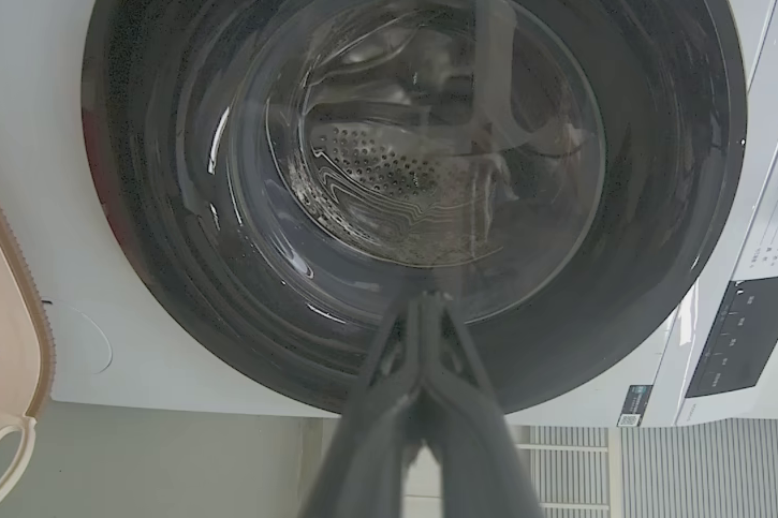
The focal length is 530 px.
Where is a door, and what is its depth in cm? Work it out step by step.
Pixel: (176, 120)
Opposite edges: (88, 159), (740, 159)
Apparent span = 740 - 88 = 652 px
Real span ≈ 48.3 cm
Depth = focal length · real span / apparent span = 530 · 48.3 / 652 = 39.3 cm
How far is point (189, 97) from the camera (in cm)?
38.4
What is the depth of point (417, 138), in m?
0.47
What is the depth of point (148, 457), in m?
0.87
